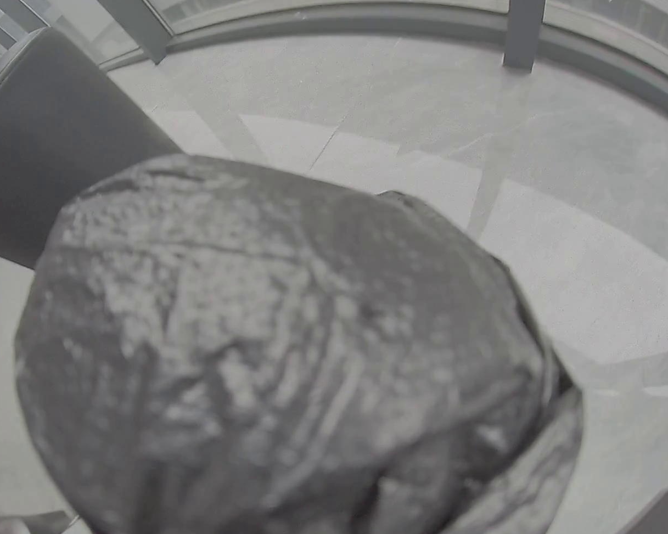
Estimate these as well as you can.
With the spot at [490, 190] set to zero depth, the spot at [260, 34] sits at 0.368 m.
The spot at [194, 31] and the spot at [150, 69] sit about 0.330 m from each other.
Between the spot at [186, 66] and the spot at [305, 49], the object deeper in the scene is the spot at [186, 66].
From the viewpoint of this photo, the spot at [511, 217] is 0.411 m away.
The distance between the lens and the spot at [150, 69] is 1.063 m.
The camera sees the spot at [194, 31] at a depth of 0.955 m.
